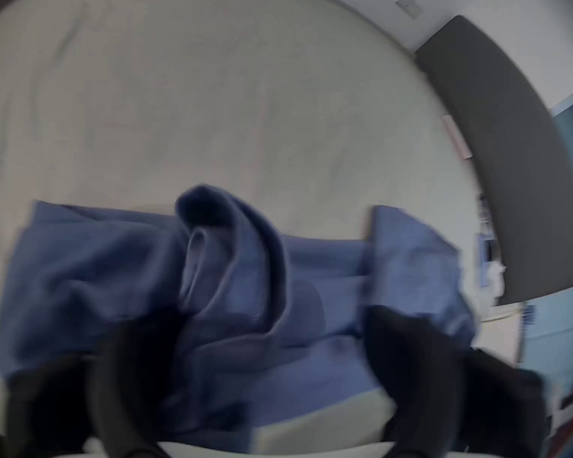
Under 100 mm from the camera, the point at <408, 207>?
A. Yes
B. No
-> B
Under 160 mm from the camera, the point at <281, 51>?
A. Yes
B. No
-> B
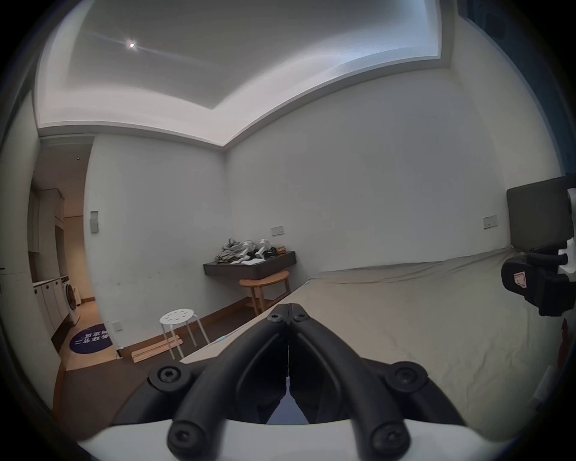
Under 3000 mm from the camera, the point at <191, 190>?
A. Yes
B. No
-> A
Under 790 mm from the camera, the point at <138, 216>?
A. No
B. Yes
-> A
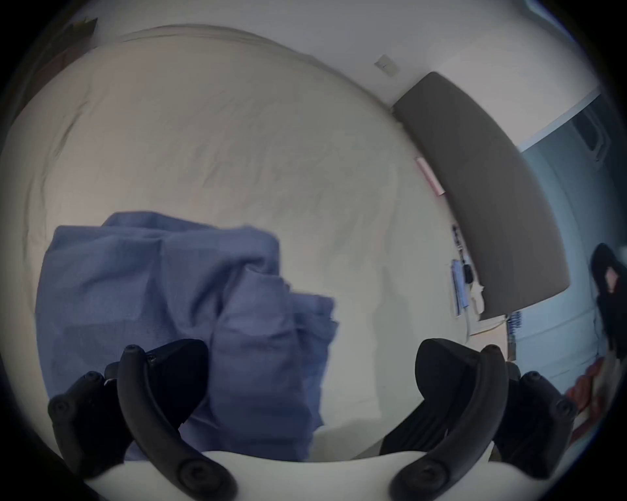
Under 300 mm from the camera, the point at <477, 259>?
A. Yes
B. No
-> B
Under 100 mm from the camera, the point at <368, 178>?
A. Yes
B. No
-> B
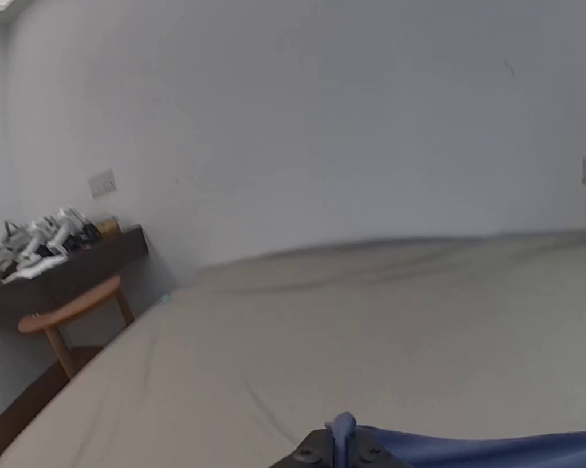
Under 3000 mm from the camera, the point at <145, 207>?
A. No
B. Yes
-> B
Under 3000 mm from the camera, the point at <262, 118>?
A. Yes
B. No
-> A
